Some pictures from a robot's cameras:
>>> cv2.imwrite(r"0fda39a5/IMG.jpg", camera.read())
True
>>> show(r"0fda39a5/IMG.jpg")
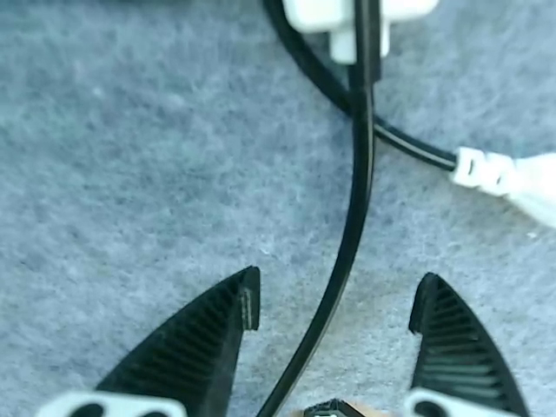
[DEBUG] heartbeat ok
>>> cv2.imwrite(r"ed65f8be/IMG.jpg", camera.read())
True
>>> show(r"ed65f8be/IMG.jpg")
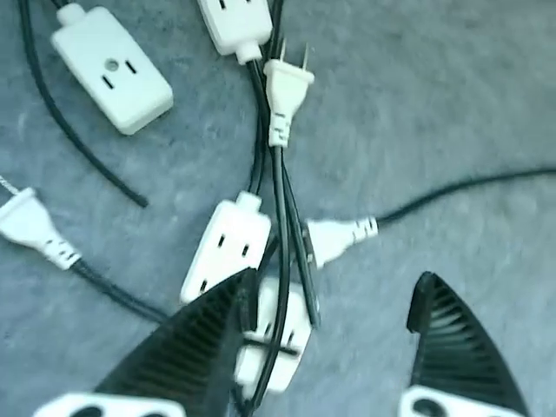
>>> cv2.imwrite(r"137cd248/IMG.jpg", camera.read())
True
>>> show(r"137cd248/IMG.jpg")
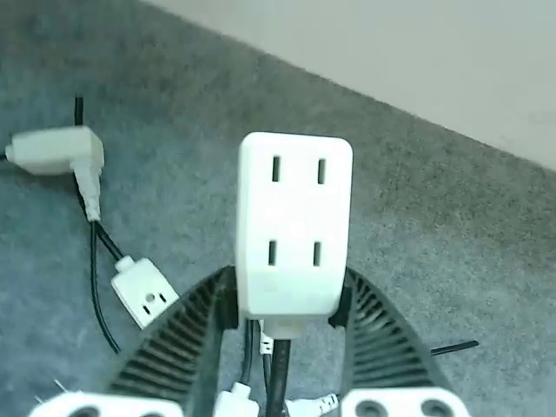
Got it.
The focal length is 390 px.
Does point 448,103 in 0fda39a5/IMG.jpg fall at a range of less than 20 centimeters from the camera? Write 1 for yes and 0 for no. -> 1
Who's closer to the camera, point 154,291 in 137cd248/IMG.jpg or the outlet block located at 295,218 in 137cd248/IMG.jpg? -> From the camera's viewpoint, the closer of point 154,291 in 137cd248/IMG.jpg and the outlet block located at 295,218 in 137cd248/IMG.jpg is the outlet block located at 295,218 in 137cd248/IMG.jpg.
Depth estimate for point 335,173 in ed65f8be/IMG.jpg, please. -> The z-distance from the camera to point 335,173 in ed65f8be/IMG.jpg is 21.2 centimeters.
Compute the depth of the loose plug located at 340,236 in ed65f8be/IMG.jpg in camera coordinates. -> The distance between the lens and the loose plug located at 340,236 in ed65f8be/IMG.jpg is 20.7 centimeters.
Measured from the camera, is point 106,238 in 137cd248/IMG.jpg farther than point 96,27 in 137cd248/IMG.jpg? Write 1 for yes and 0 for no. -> 0
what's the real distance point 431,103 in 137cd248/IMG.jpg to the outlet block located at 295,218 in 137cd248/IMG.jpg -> The segment joining point 431,103 in 137cd248/IMG.jpg and the outlet block located at 295,218 in 137cd248/IMG.jpg has a length of 29.8 centimeters.
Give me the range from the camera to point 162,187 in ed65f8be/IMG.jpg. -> Judging by eye, point 162,187 in ed65f8be/IMG.jpg is 19.9 centimeters from the camera.
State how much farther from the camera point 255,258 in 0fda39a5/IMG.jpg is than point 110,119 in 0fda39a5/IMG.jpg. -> Along the optical axis, point 255,258 in 0fda39a5/IMG.jpg lies beyond point 110,119 in 0fda39a5/IMG.jpg by 2.7 centimeters.
